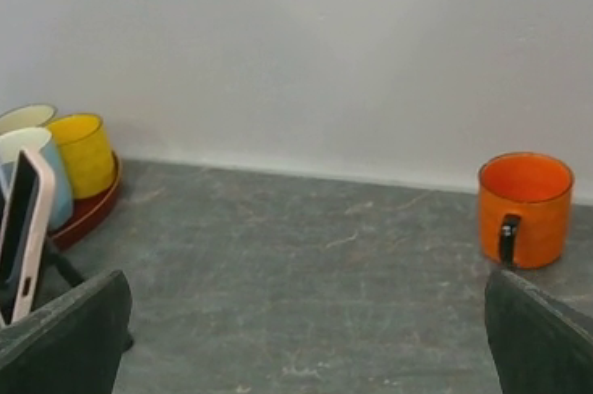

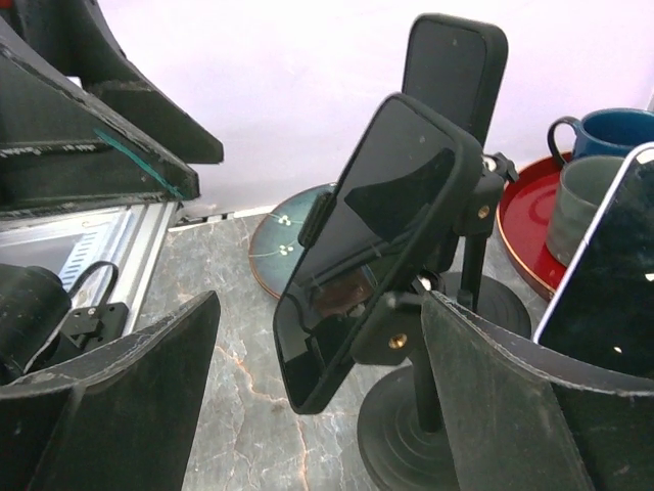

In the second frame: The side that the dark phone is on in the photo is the right.
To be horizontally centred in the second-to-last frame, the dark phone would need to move right.
